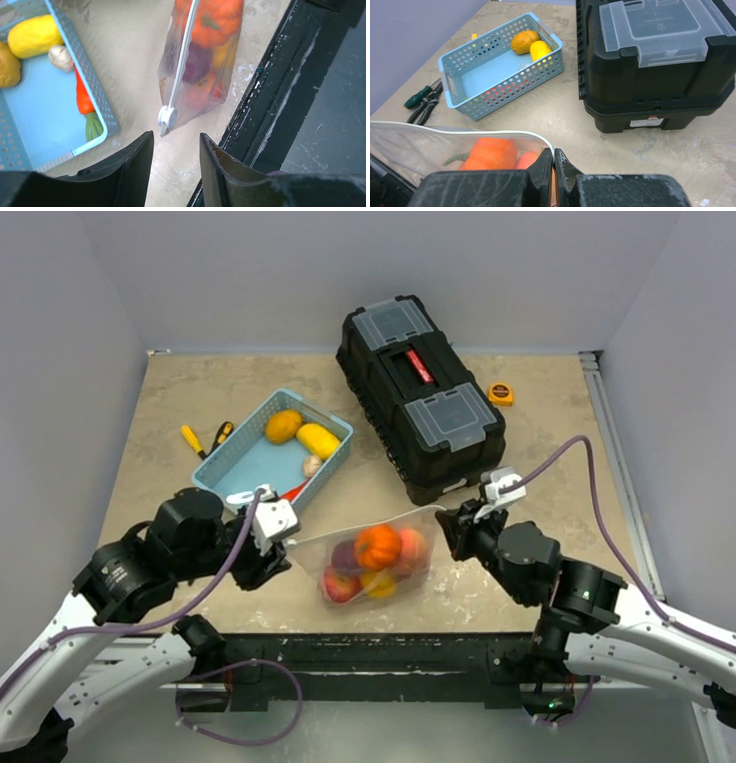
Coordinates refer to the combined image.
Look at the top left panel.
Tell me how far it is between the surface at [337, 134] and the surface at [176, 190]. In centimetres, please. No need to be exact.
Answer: The distance is about 33 centimetres.
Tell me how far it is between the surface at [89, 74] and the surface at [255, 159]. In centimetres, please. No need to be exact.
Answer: The distance is about 35 centimetres.
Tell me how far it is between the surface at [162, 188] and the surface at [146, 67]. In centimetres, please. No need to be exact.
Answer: The distance is about 24 centimetres.
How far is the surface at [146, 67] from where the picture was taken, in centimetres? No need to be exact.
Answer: About 38 centimetres from the camera.
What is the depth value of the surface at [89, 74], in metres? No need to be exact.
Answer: 0.34 metres, roughly.
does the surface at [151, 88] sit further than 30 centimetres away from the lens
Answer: Yep
